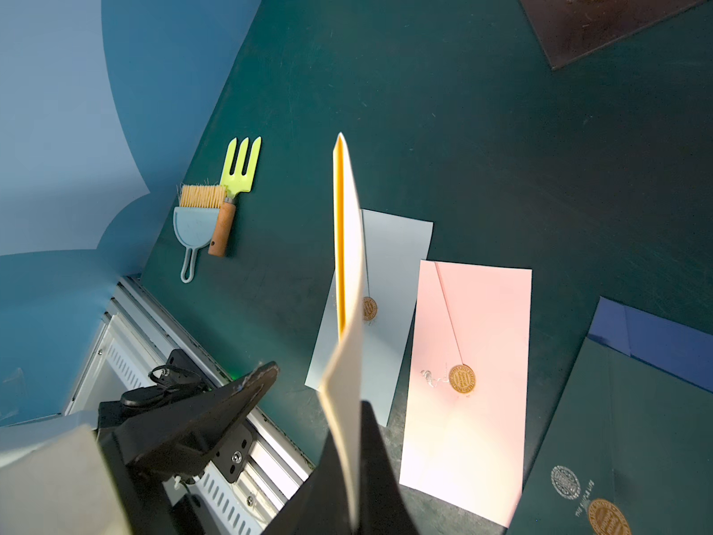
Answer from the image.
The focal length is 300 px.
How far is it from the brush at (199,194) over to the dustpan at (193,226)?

Approximately 5.4 centimetres.

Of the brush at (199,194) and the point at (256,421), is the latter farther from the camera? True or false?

False

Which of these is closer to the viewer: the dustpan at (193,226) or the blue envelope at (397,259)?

The blue envelope is nearer the lens.

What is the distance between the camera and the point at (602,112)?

Looks like 30.2 centimetres.

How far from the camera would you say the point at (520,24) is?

I'd estimate 34.2 centimetres.

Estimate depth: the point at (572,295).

Roughly 29.4 centimetres.

